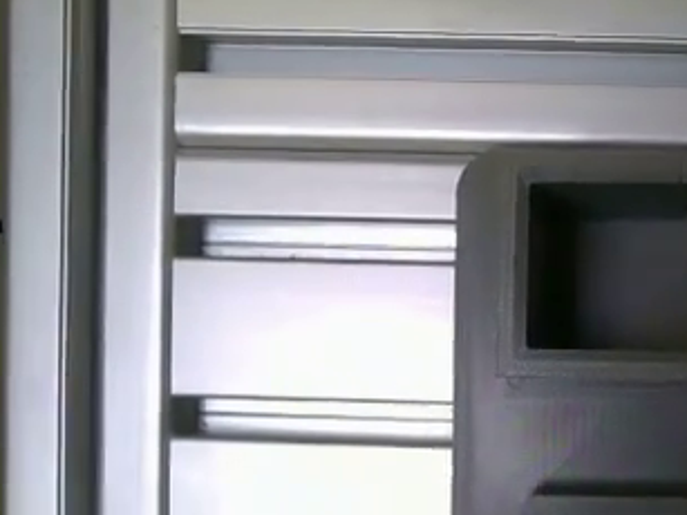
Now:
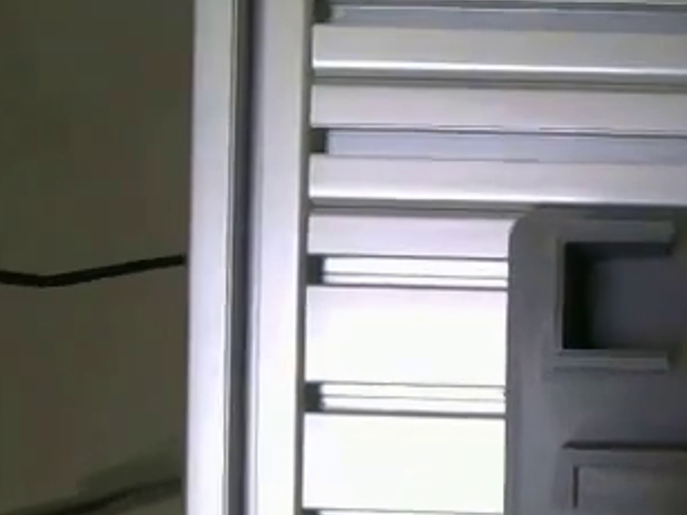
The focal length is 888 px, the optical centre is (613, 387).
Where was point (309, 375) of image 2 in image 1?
[179, 385]
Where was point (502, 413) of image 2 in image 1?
[448, 439]
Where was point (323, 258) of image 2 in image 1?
[201, 222]
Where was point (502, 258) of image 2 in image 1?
[449, 220]
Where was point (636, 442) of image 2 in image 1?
[640, 483]
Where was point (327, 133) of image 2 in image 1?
[207, 44]
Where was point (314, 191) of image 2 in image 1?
[183, 125]
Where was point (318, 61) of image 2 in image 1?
out of view
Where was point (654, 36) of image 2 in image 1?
out of view
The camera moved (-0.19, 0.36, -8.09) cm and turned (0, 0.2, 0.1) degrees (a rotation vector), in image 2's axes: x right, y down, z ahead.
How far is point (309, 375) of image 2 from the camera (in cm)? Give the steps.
Same point in image 1: (179, 385)
Lens distortion: small
With the camera's turn undone = (179, 385) rotated by (0, -0.2, -0.1) degrees = (175, 386)
Shift in x = 175 - 309 = -134 px
Pixels from centre = 175 - 613 = -438 px
Depth = (focal length · move right - pixels from centre · move ahead) / shift = (888 · (-0.19) - (-438) · (-8.09)) / (-134) = (-168.72 - 3543.42) / (-134) = -3712.14 / (-134) = 27.7 cm
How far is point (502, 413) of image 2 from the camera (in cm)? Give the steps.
Same point in image 1: (448, 439)
Lens distortion: small
With the camera's turn undone = (448, 439) rotated by (0, -0.2, -0.1) degrees = (445, 439)
Shift in x = 445 - 502 = -57 px
Pixels from centre = 445 - 613 = -168 px
Depth = (focal length · move right - pixels from centre · move ahead) / shift = (888 · (-0.19) - (-168) · (-8.09)) / (-57) = (-168.72 - 1359.12) / (-57) = -1527.84 / (-57) = 26.8 cm
